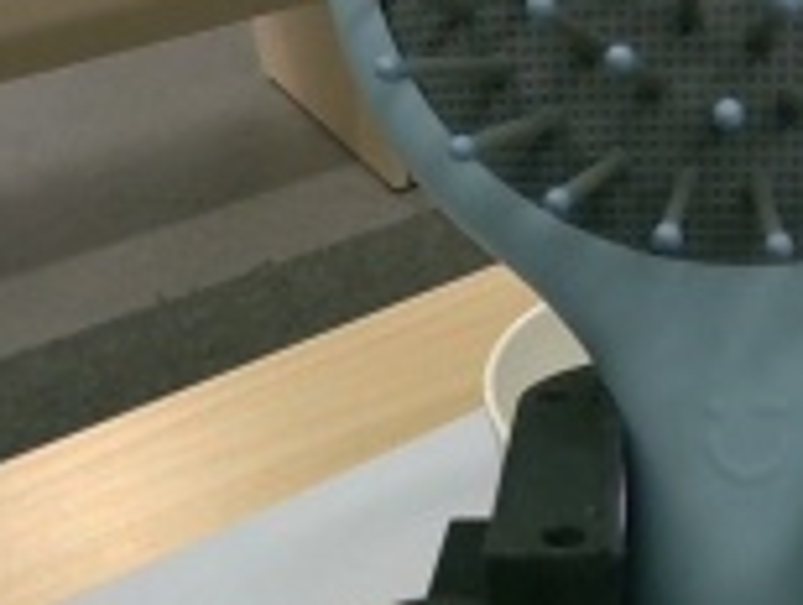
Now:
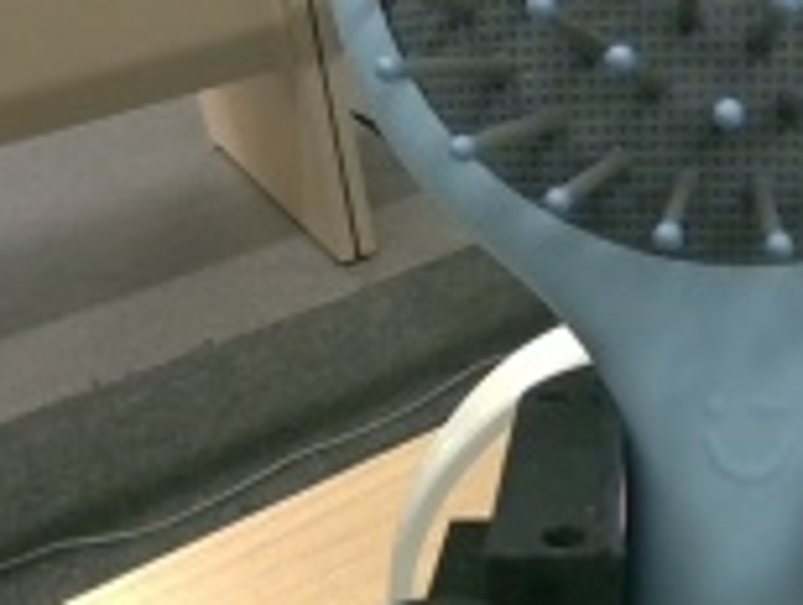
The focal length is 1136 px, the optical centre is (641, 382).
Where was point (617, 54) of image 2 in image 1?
moved
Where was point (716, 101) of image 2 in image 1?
moved
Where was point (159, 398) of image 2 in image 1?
[222, 313]
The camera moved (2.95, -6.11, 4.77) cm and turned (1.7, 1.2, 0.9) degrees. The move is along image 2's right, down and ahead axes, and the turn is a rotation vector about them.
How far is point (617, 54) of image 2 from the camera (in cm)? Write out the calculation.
Match in image 1: it moved, so can't triangulate
Depth ≈ 8.2 cm
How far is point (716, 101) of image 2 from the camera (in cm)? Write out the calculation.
Match in image 1: it moved, so can't triangulate
Depth ≈ 8.6 cm
